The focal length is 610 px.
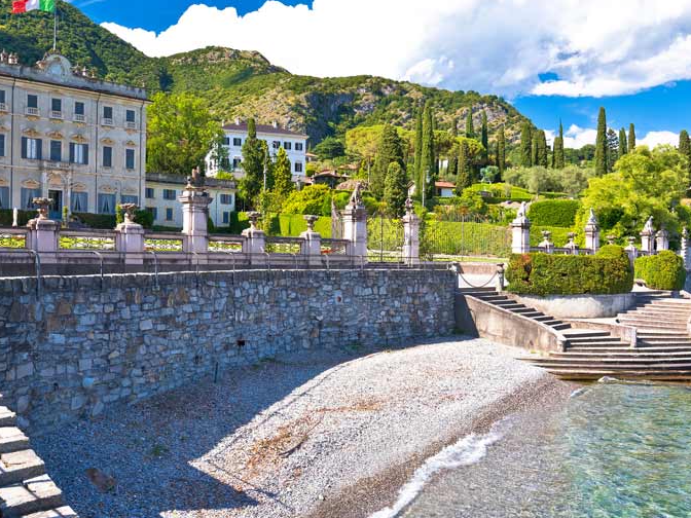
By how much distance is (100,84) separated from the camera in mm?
51221

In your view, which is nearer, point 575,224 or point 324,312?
point 324,312

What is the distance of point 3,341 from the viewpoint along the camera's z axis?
9.68 m

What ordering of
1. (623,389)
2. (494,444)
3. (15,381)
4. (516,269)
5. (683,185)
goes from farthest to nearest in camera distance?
(683,185) > (516,269) > (623,389) > (494,444) > (15,381)

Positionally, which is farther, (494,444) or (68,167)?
(68,167)

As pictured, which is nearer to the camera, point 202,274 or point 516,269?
point 202,274

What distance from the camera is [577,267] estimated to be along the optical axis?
85.9 ft

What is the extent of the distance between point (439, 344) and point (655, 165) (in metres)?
41.5

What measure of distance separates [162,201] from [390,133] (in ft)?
95.7

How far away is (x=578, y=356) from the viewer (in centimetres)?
2156

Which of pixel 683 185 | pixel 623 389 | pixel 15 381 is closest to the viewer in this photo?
pixel 15 381

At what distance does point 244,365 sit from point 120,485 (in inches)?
280

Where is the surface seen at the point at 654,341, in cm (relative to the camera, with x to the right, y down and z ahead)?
(1189, 319, 2367)

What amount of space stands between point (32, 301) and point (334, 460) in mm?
6217

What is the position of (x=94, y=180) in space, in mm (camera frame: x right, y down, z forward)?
(-21204, -6625, 50584)

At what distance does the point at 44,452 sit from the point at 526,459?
358 inches

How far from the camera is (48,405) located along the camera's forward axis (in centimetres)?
1059

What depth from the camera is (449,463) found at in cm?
1221

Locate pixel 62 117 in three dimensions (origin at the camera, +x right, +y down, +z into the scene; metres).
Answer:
(-23.17, -11.55, 48.97)

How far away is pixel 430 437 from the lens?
1353 cm

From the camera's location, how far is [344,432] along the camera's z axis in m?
13.1

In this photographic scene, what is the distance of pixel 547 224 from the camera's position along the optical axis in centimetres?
5497

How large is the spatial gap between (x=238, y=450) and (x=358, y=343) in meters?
10.3
